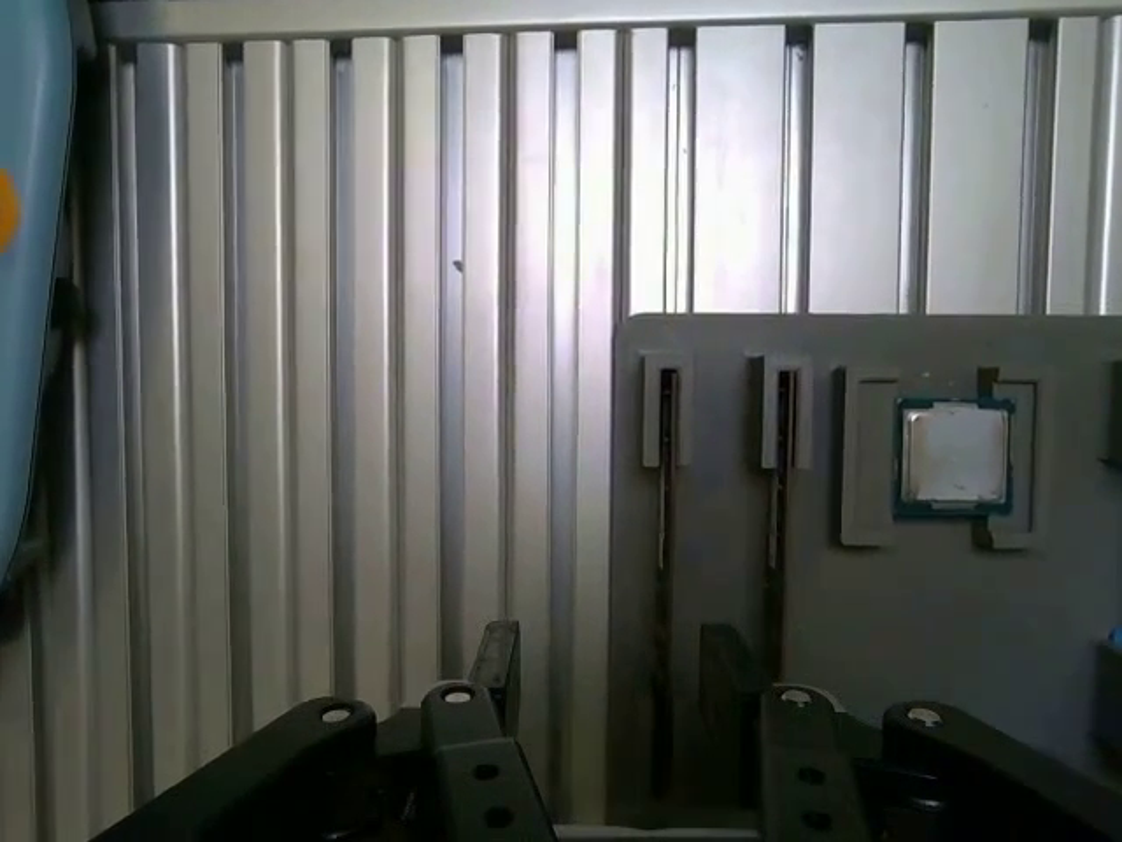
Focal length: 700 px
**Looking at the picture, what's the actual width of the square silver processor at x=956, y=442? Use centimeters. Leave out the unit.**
3.3

